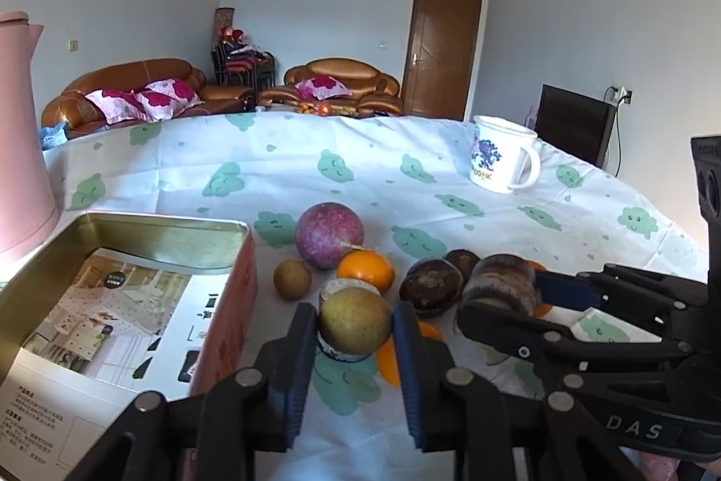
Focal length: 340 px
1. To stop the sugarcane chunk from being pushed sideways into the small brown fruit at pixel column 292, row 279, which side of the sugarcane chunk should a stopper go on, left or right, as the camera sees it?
left
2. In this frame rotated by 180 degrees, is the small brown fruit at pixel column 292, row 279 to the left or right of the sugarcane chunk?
right
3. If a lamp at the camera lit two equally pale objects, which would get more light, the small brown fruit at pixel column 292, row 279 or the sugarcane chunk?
the sugarcane chunk
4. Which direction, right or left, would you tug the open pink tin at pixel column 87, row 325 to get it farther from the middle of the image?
left
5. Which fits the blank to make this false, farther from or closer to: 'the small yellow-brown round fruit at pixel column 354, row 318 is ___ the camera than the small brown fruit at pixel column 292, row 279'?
farther from
